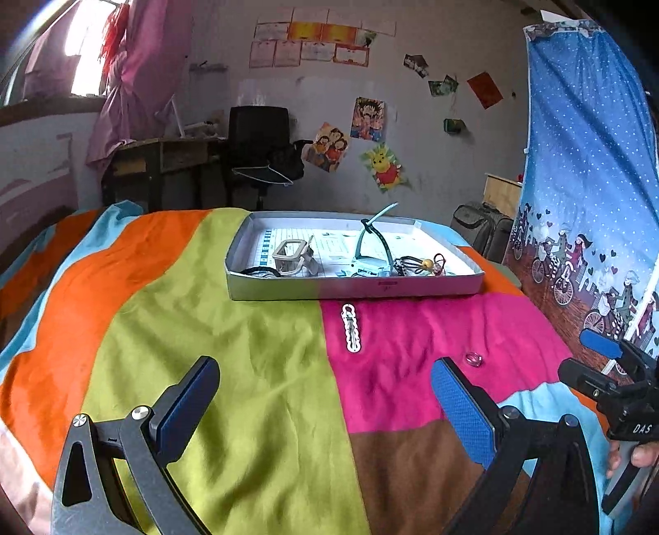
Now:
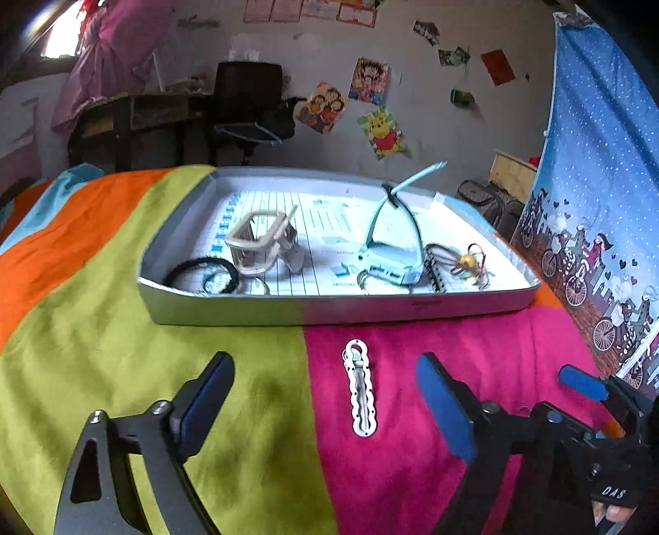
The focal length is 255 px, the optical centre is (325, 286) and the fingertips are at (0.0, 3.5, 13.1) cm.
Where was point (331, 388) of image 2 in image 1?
[334, 328]
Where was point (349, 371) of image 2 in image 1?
[344, 319]
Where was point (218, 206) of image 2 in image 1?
[257, 238]
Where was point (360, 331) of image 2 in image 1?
[352, 302]
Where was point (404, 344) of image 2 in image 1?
[379, 309]
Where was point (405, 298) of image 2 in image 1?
[374, 279]
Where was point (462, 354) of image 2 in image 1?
[420, 318]
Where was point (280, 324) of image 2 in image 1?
[305, 298]
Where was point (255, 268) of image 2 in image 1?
[290, 272]
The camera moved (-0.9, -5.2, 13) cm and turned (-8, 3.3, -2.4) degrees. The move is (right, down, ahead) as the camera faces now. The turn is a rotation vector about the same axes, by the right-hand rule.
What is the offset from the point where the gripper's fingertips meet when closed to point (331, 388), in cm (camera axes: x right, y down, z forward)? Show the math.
In image 1: (334, 328)
Lens distortion: small
Without the rotation = (334, 328) rotated by (8, -3.3, 2.4) degrees = (318, 292)
Disparity in y = 292 - 388 = -96 px
Pixels from centre = 292 - 286 = 6 px
Depth = (focal length * move down - pixels from centre * move ahead) / disparity = (255 * (-5.2) - 6 * 13) / (-96) = (-1326 - 78) / (-96) = -1404 / (-96) = 14.6 cm
Right of the camera ~ 0.3 cm
Down from the camera ~ 6.2 cm
Offset = (right, down, depth) - fingertips = (0.3, 6.2, 14.6) - (0.0, 3.5, 13.1) = (0.3, 2.7, 1.5) cm
Is that point where the fingertips would close? no
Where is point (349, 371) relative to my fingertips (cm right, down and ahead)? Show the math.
In image 1: (344, 319)
Lens distortion: small
Without the rotation = (344, 319) rotated by (8, -3.3, 2.4) degrees = (329, 284)
Disparity in y = 284 - 371 = -87 px
Pixels from centre = 284 - 286 = -2 px
Depth = (focal length * move down - pixels from centre * move ahead) / disparity = (255 * (-5.2) - (-2) * 13) / (-87) = (-1326 - (-26)) / (-87) = -1300 / (-87) = 14.9 cm
Right of the camera ~ 1.4 cm
Down from the camera ~ 5.2 cm
Offset = (right, down, depth) - fingertips = (1.4, 5.2, 14.9) - (0.0, 3.5, 13.1) = (1.4, 1.7, 1.8) cm
Is that point where the fingertips would close? no
